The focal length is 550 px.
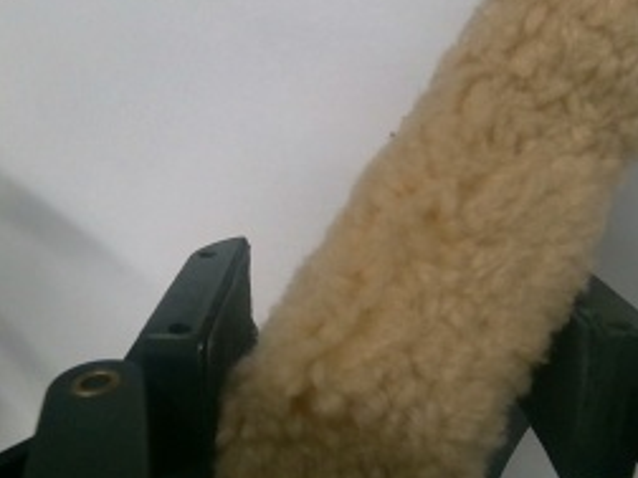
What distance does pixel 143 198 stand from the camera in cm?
24.0

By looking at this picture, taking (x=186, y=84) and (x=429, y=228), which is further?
(x=186, y=84)

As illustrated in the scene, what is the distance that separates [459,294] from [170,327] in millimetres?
40

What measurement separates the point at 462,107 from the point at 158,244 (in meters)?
0.173

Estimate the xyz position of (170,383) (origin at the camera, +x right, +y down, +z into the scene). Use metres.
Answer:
(-0.019, 0.019, 0.072)

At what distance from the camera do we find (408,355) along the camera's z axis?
0.078 m

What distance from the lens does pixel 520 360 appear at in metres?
0.078

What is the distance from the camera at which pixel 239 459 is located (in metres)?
0.078

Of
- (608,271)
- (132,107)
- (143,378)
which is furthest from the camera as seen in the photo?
(132,107)

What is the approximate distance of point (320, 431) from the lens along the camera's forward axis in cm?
7.7

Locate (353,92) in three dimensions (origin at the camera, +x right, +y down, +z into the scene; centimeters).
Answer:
(1.3, -5.7, 21.5)

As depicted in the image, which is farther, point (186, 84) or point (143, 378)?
point (186, 84)

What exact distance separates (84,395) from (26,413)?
205 mm

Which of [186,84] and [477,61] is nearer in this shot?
[477,61]

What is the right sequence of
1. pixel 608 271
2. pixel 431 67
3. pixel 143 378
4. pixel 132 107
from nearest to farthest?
pixel 143 378 < pixel 608 271 < pixel 431 67 < pixel 132 107

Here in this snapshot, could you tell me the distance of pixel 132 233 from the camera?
9.34 inches

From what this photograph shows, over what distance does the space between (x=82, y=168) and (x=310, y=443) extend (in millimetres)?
217

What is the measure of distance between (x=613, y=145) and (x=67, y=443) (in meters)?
0.083

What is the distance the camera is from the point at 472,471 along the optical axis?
7.8cm

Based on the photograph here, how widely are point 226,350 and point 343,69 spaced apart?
6.36 inches

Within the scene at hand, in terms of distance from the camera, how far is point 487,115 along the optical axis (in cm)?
8.3

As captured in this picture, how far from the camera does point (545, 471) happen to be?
165mm

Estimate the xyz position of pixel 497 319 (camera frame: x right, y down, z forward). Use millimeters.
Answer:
(25, 12, 78)
